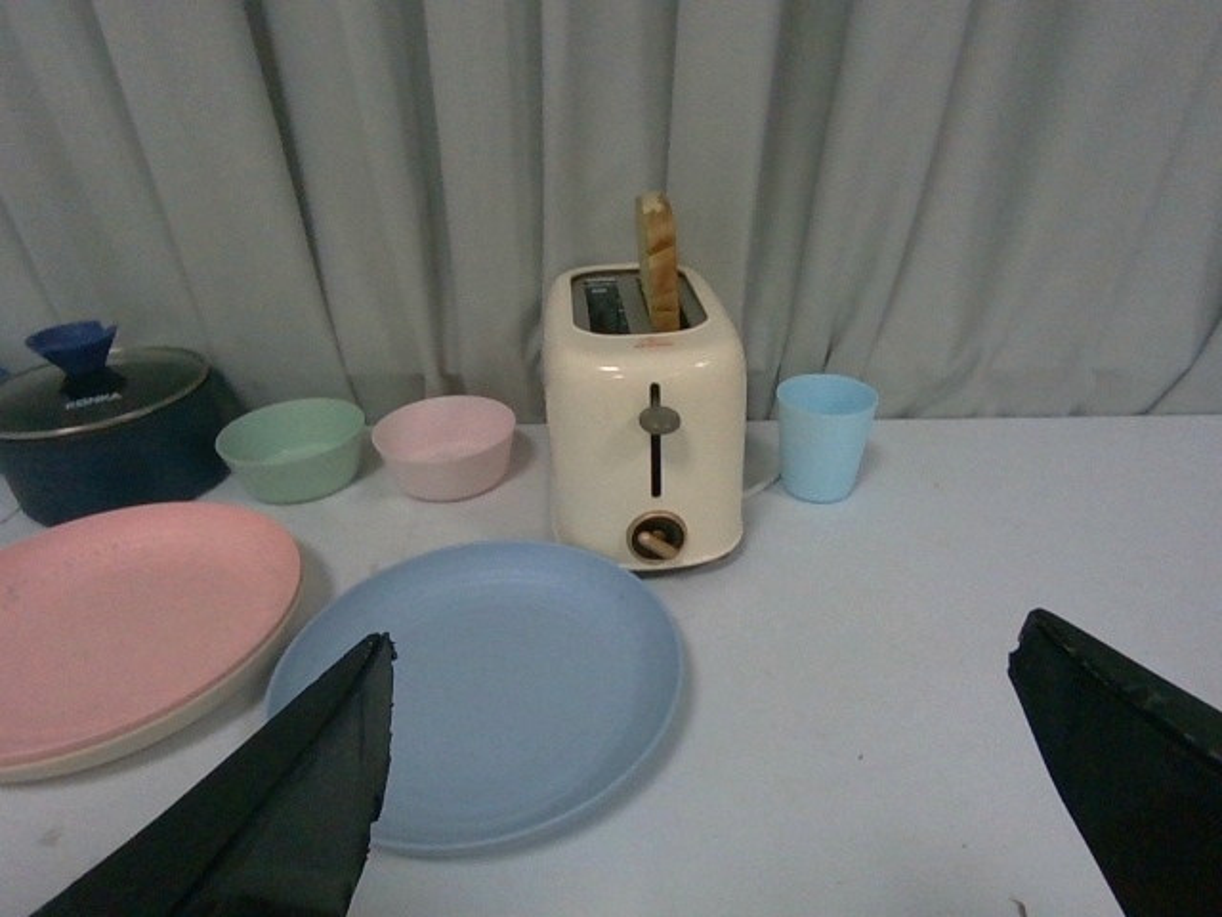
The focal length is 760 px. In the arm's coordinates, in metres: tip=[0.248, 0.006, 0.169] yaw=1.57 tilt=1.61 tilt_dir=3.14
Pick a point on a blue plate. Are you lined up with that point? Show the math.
Blue plate: pixel (489, 684)
Where the gripper would land if lowered straight down: below the picture
Offset right in the picture ≈ -0.086 m
Offset up in the picture ≈ 0.252 m
Picture right, in the arm's axes = (cos(yaw), sin(yaw)) = (cos(1.57), sin(1.57)) = (0.001, 1.000)
Picture up, in the arm's axes = (-sin(yaw), cos(yaw)) = (-1.000, 0.001)
Move = offset right × picture right + offset up × picture up = -0.086 × (0.001, 1.000) + 0.252 × (-1.000, 0.001) = (-0.252, -0.086) m
Goal = tip + move = (0.248, 0.006) + (-0.252, -0.086) = (-0.004, -0.080) m
Distance to move = √((-0.252)² + (-0.086)²) = 0.266 m
Lined up (within 0.02 m)? 0.266 ≥ 0.02, so no
